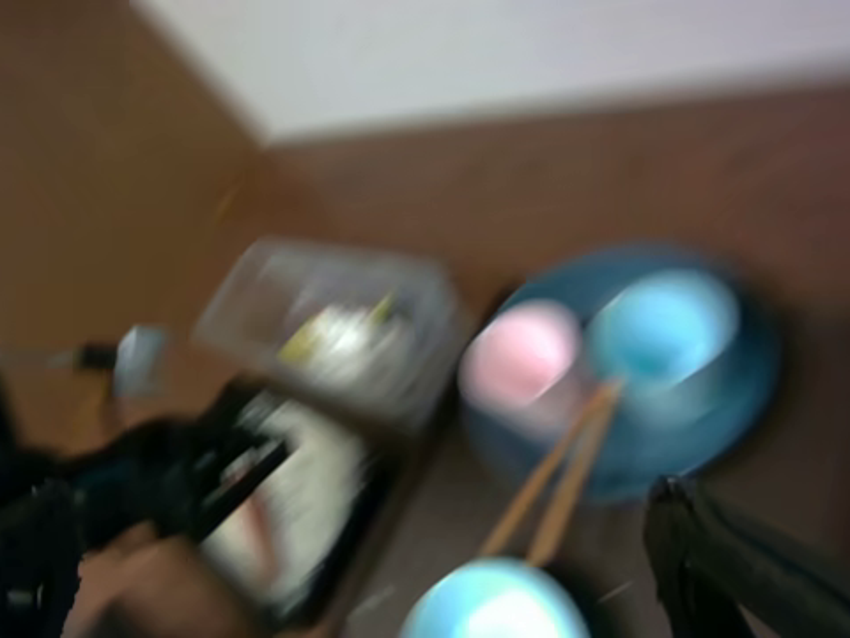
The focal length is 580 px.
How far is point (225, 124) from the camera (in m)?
1.048
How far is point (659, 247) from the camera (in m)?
0.487
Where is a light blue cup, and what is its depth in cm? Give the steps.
Pixel: (664, 328)
Opposite edges: (630, 286), (717, 403)
Size in pixels = sqrt((717 - 630)**2 + (403 - 286)**2) = 146 px
True size ~ 9.4 cm
Distance = focal length * true size / size in pixels = 580 * 9.4 / 146 = 37.3 cm
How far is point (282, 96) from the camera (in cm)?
99.3
